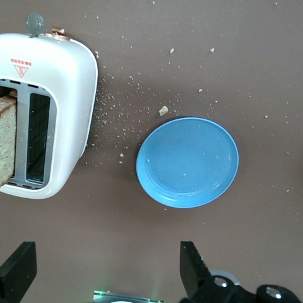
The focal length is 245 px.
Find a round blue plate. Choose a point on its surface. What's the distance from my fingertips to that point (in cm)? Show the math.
Where the fingertips would meet: at (109, 246), depth ≈ 16.4 cm
Round blue plate: at (187, 162), depth ≈ 49.6 cm
Forward = object depth - fingertip depth = 49.6 - 16.4 = 33.2 cm
Right of the fingertips ≈ 13.9 cm
Down from the fingertips ≈ -4.6 cm
Distance = sqrt(forward^2 + right^2 + down^2) = sqrt(33.2^2 + 13.9^2 + (-4.6)^2) = 36.3 cm
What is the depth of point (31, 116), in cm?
31.8
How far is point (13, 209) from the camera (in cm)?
57.3
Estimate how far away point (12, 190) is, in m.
0.356
